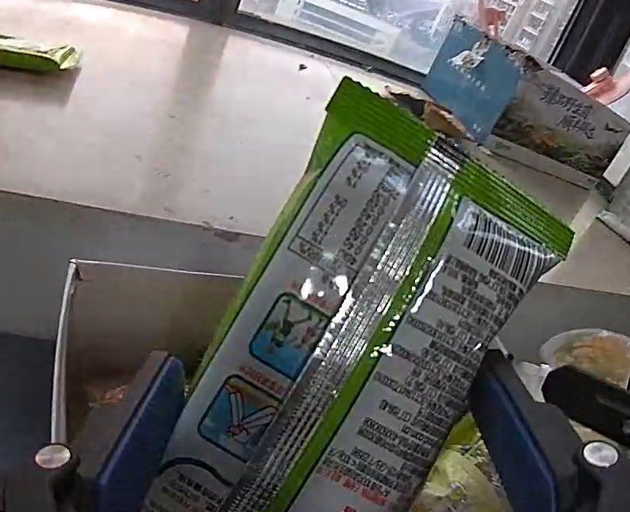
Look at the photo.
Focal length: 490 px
[request] depth from camera for the spot at pixel (282, 255)
(in centimeters) A rough figure will do. Number only.
[reply] 11
[request] Out of the spot at pixel (451, 160) and the spot at pixel (623, 277), which one is the farther away?
[reply] spot at pixel (623, 277)
[request] So how much further back is the spot at pixel (276, 5) than the spot at pixel (181, 440), then, in centimeters? A rough figure will do. Number only.
[reply] 64
[request] closer to camera: the green packet at (361, 354) or the spot at pixel (179, 43)?
[reply] green packet at (361, 354)
